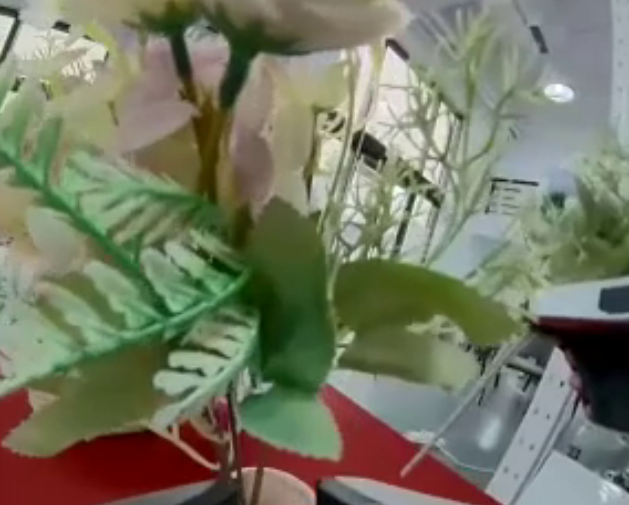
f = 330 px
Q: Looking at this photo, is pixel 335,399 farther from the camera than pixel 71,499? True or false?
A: true
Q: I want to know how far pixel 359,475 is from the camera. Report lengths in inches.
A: 13.5 inches
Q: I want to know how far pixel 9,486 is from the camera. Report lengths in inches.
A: 6.1 inches
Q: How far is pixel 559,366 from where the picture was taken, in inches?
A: 18.8 inches
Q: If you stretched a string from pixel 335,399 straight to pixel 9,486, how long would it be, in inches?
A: 19.7 inches
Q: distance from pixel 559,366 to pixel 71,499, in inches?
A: 26.6 inches
